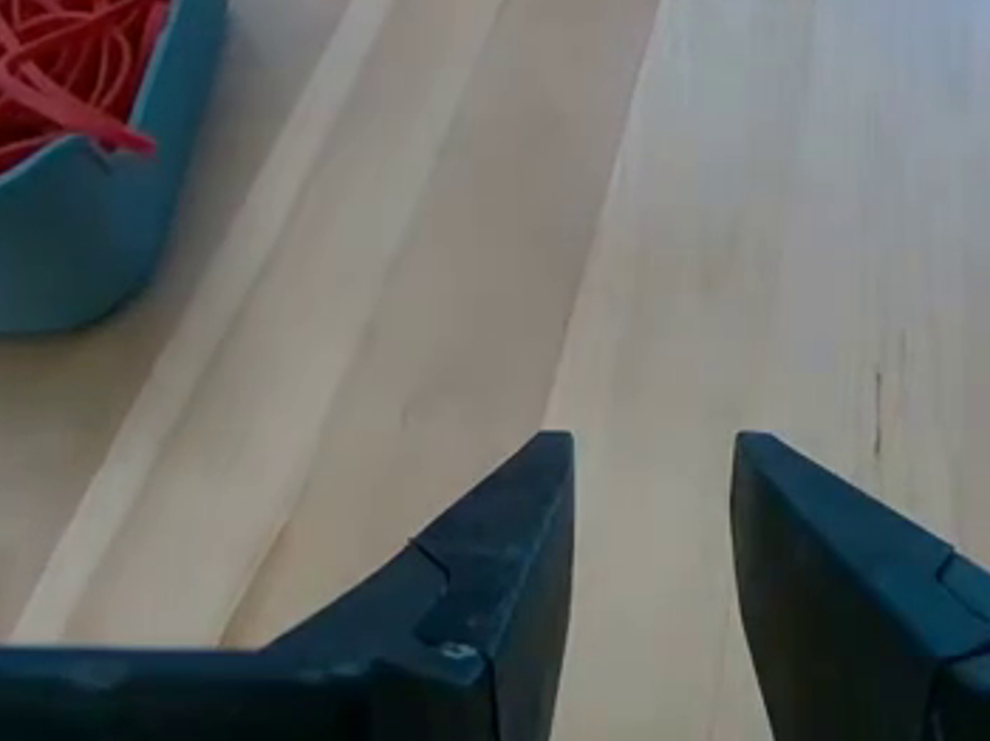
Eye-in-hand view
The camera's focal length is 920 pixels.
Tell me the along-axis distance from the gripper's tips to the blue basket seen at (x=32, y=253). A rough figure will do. ~9 cm.
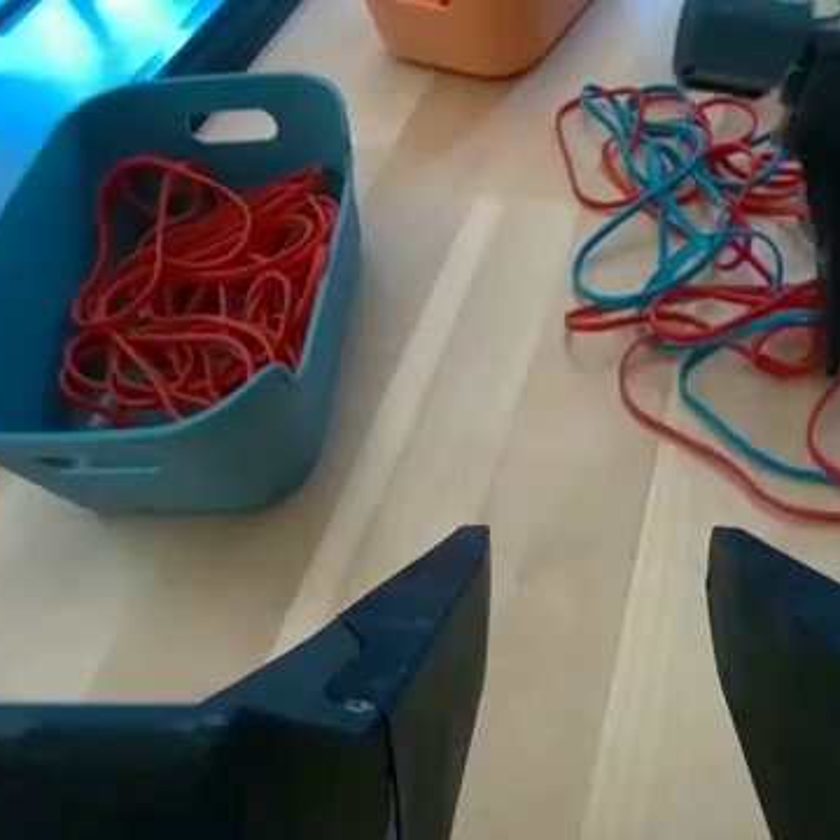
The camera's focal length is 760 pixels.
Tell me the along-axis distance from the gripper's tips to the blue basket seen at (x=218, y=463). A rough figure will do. ~9 cm.
